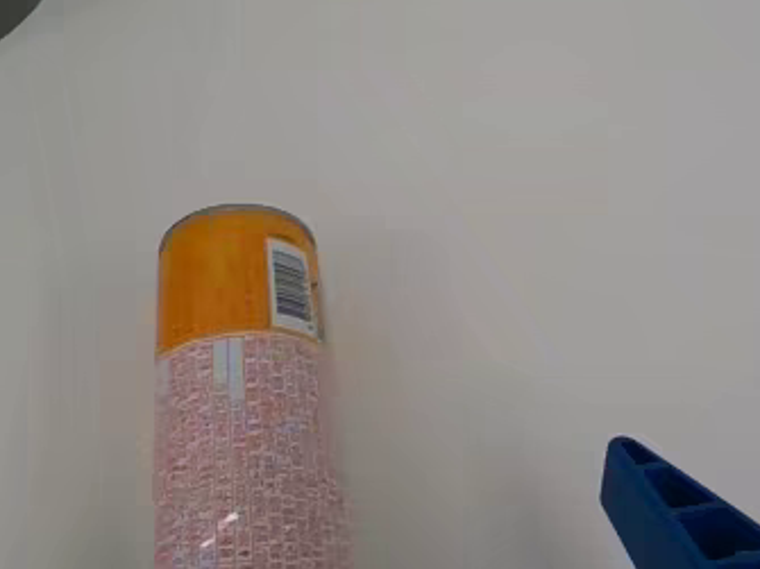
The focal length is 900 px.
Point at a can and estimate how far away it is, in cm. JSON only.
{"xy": [252, 561], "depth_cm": 21.4}
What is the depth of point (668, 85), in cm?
35.9
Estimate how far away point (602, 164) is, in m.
0.338
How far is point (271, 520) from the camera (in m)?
0.220
